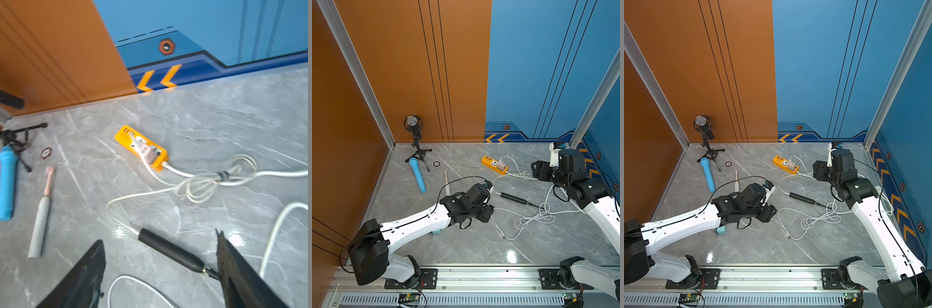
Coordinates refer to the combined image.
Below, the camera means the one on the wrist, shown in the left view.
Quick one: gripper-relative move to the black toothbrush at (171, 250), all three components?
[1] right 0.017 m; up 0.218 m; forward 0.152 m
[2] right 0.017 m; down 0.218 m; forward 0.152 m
[2] right 0.017 m; down 0.218 m; forward 0.152 m

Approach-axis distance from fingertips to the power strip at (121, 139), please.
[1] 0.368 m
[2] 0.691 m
[1] 0.368 m

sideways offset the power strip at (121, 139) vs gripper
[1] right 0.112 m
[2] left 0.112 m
[2] left 0.112 m

